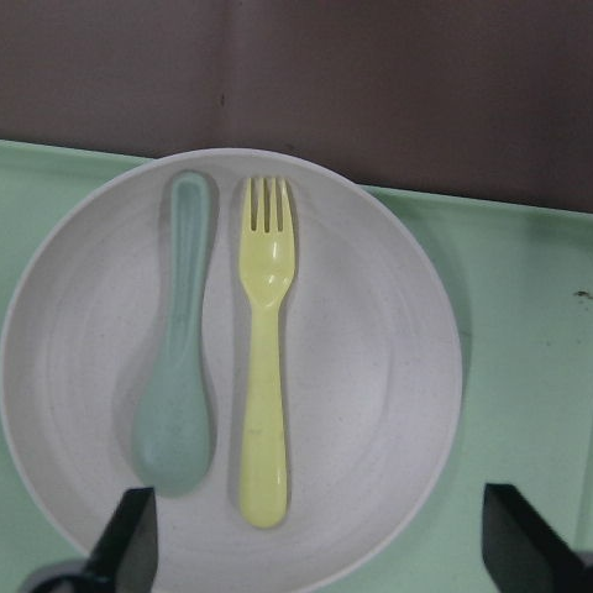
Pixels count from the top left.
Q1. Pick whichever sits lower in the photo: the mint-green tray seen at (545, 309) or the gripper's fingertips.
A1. the gripper's fingertips

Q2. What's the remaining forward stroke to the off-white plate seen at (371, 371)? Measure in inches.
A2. 4.5 inches

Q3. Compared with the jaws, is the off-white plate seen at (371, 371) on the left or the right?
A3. right

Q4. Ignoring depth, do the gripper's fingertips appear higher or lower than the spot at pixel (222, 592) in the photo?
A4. higher

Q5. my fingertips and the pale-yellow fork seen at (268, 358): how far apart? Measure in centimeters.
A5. 10.7 centimeters

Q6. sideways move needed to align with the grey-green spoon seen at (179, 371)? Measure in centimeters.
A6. left by 5.6 centimeters

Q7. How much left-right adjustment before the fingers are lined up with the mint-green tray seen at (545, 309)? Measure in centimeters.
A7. right by 11.8 centimeters

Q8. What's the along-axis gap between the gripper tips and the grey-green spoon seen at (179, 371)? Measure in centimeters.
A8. 10.4 centimeters

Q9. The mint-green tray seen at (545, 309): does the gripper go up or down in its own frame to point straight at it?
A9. up

